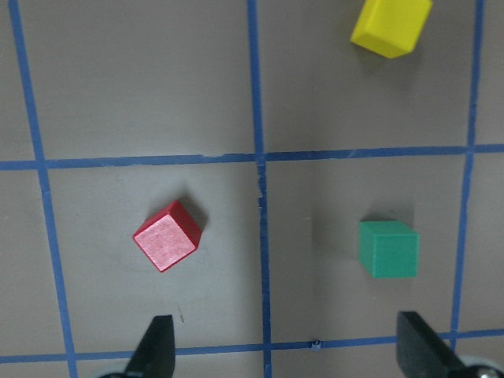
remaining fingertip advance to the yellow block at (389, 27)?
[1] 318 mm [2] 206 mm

[2] 206 mm

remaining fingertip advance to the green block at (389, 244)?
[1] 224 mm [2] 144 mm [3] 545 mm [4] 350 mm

[1] 224 mm

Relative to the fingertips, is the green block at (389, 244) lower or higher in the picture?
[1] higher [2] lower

[1] higher

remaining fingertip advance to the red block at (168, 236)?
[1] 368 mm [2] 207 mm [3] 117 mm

[2] 207 mm

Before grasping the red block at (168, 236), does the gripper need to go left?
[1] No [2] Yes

[2] Yes

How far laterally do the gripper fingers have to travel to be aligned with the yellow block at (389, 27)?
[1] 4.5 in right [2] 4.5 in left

[1] 4.5 in right

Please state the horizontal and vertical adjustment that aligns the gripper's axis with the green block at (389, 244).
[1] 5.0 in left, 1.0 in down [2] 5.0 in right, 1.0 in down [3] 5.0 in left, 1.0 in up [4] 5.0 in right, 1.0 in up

[2] 5.0 in right, 1.0 in down

